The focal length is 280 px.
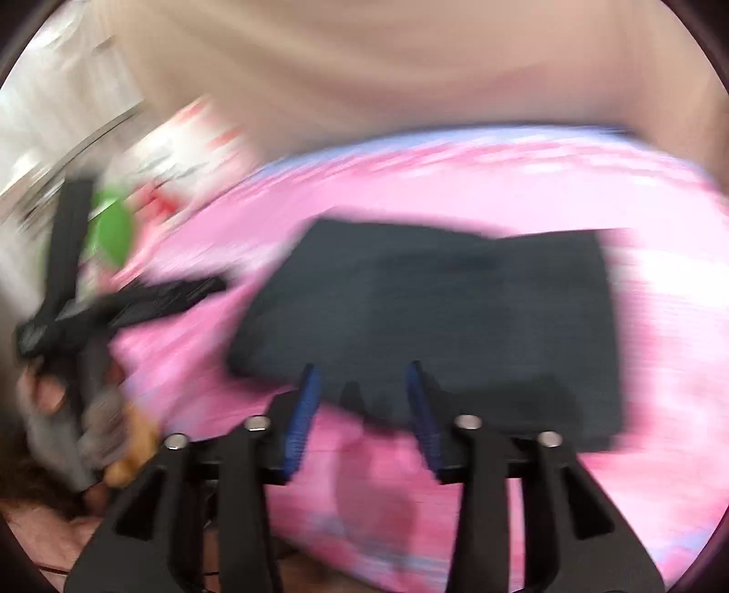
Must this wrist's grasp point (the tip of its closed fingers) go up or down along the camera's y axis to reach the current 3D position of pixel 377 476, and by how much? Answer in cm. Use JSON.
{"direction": "down", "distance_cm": 6.9}

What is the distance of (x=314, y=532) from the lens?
129mm

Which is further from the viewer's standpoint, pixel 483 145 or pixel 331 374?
pixel 483 145

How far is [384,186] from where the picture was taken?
400mm

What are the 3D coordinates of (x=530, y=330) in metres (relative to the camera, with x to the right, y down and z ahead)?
(0.107, 0.020, 0.155)

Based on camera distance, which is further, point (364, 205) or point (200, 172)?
point (200, 172)

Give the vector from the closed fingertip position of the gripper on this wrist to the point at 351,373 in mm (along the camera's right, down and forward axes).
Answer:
(-9, 13, 52)

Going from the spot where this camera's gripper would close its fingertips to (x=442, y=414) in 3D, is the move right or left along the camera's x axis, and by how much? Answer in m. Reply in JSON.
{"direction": "right", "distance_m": 0.024}

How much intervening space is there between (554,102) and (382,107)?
1.131ft

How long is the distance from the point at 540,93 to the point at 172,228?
0.955 meters

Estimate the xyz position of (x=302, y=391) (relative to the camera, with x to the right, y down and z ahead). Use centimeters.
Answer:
(-2.2, 3.4, 9.8)

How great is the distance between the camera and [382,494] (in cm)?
13.4

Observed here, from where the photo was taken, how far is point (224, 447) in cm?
6.3

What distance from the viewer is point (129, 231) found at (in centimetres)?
55.2

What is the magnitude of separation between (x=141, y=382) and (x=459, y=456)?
39.4 centimetres

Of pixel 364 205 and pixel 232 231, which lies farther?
pixel 232 231

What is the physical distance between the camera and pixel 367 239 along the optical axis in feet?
0.879

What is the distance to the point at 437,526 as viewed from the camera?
0.114 metres

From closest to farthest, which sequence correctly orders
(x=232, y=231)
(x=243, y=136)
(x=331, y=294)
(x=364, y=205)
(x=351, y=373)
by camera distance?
1. (x=351, y=373)
2. (x=331, y=294)
3. (x=364, y=205)
4. (x=232, y=231)
5. (x=243, y=136)

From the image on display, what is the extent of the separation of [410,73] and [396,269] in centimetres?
40.3

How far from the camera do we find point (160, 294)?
128mm

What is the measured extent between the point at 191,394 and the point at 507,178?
18.37 inches

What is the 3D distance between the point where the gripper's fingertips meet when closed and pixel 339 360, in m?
0.063

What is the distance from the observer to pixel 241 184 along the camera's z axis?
0.705 meters

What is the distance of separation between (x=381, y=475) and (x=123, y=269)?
79.0 centimetres

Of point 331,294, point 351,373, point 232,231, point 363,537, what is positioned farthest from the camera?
point 232,231

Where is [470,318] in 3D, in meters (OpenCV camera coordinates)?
(0.071, 0.013, 0.176)
